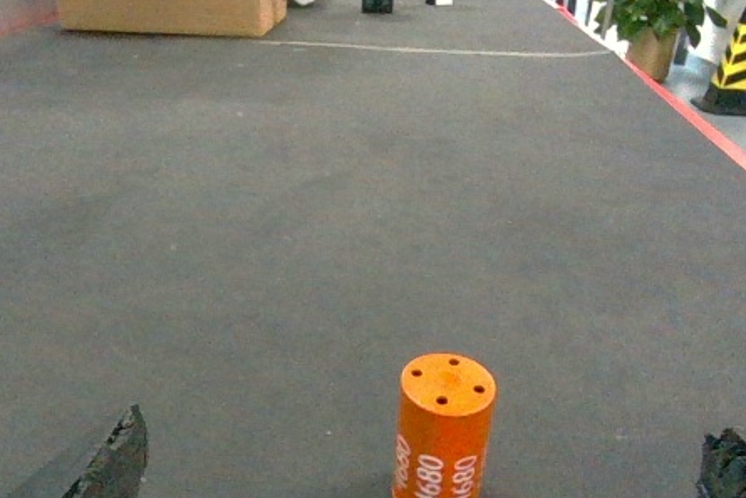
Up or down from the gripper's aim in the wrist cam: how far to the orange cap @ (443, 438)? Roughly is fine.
Just 15 cm down.

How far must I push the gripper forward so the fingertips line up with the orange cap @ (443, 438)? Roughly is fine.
15 cm from the fingertips.

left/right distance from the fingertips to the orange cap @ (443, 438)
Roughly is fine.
Something like 4 cm right.

